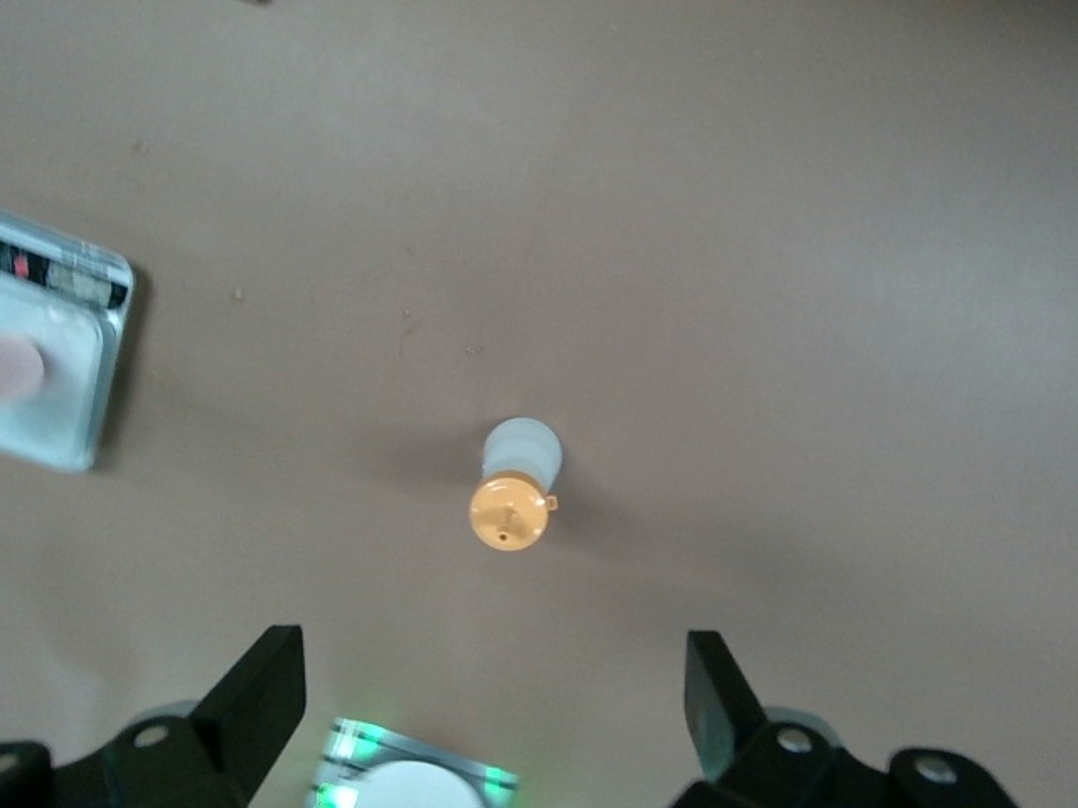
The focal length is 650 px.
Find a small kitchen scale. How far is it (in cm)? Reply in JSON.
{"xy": [64, 287], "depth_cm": 56.1}
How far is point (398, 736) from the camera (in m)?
0.667
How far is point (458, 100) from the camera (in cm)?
54.0
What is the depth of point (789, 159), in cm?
54.1
